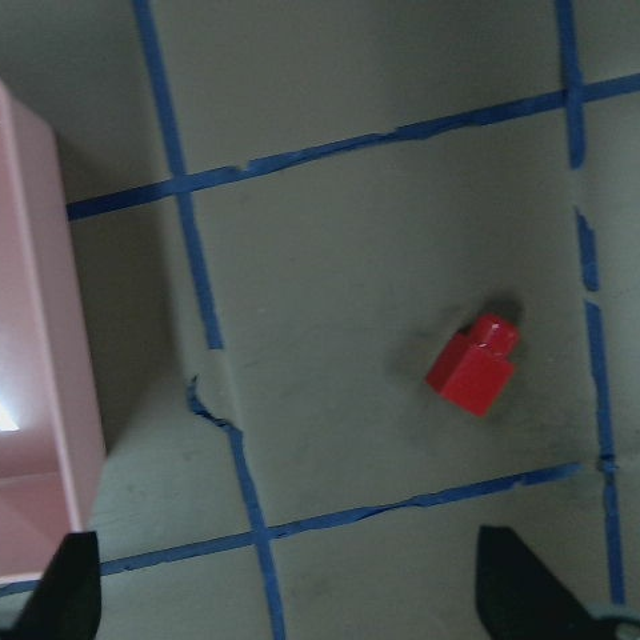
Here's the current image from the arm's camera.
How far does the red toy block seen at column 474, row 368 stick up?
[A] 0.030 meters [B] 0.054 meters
[A] 0.030 meters

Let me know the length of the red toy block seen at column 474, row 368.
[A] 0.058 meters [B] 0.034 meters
[A] 0.058 meters

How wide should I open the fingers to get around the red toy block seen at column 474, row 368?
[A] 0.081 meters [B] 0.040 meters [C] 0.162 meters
[B] 0.040 meters

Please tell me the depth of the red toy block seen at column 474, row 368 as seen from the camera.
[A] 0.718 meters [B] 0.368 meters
[B] 0.368 meters

